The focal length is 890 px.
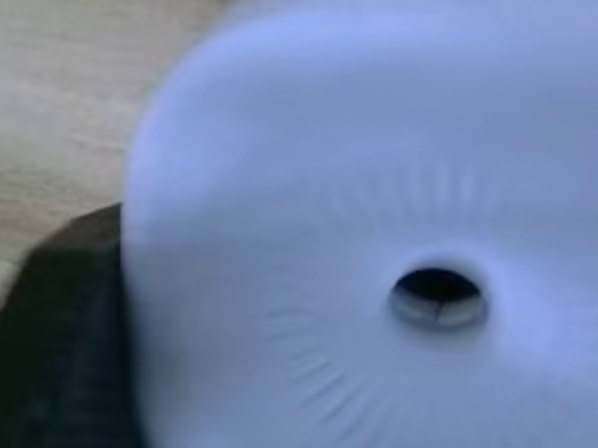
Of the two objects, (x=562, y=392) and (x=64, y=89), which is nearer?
(x=562, y=392)

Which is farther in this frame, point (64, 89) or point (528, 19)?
point (64, 89)

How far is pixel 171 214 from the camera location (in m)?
0.077

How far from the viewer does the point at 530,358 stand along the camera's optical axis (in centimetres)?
7.9

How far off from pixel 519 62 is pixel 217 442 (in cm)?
4.4

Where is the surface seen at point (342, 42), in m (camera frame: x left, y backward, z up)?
(-0.003, -0.070, 0.014)

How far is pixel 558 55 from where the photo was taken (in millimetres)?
68

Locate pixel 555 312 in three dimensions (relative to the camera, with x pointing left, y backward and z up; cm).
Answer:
(-2.2, -7.6, -0.8)

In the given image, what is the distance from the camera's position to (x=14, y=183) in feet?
0.427

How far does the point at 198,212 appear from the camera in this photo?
77 millimetres

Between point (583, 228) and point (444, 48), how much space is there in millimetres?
19

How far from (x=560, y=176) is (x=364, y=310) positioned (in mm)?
21

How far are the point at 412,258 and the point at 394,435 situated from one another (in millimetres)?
17

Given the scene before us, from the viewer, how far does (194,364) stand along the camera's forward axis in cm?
8.3

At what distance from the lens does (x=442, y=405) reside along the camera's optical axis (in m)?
0.082

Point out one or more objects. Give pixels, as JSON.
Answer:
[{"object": "white heater", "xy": [451, 285]}]

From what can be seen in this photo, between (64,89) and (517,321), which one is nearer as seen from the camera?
(517,321)

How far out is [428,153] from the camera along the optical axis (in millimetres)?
72
